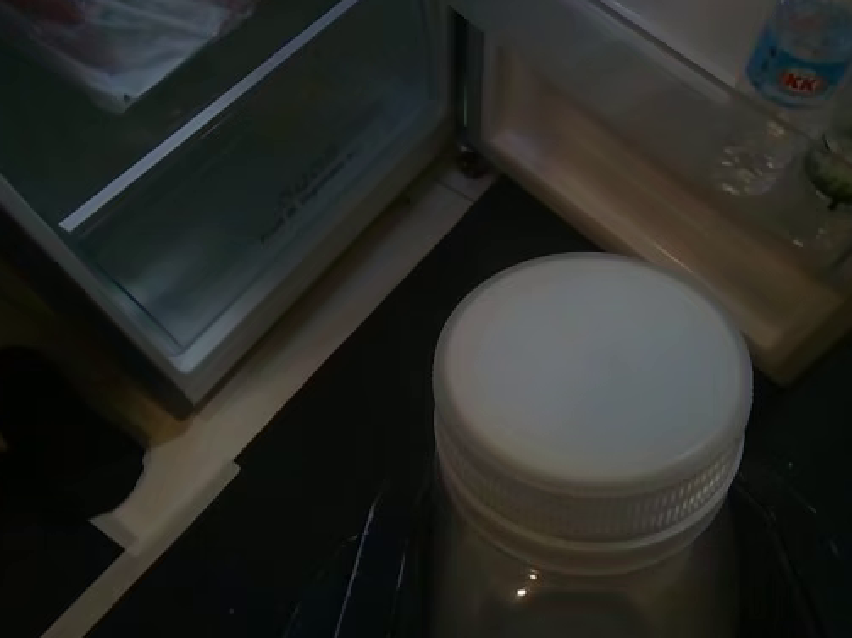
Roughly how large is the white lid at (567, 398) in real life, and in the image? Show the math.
Actual size ≈ 3.4 cm
Endpoints: (436, 398), (749, 398)
Size in the image = 749 - 436 = 313 px
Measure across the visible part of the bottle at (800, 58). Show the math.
Actual size ≈ 3.9 cm
Endpoints: (760, 39), (843, 80)
Size in the image = sqrt((843 - 760)^2 + (80 - 39)^2) = 93 px
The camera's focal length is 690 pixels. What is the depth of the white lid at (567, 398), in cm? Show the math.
Depth = focal length * actual size / size in the image = 690 * 3.4 / 313 = 7.5 cm
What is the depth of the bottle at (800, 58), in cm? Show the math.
Depth = focal length * actual size / size in the image = 690 * 3.9 / 93 = 28.9 cm
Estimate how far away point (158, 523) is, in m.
0.41
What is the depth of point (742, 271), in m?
0.41
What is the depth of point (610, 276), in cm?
8.6
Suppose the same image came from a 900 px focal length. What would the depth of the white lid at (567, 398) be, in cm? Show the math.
Depth = focal length * actual size / size in the image = 900 * 3.4 / 313 = 9.8 cm
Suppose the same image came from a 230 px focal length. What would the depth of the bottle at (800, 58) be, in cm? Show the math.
Depth = focal length * actual size / size in the image = 230 * 3.9 / 93 = 9.6 cm
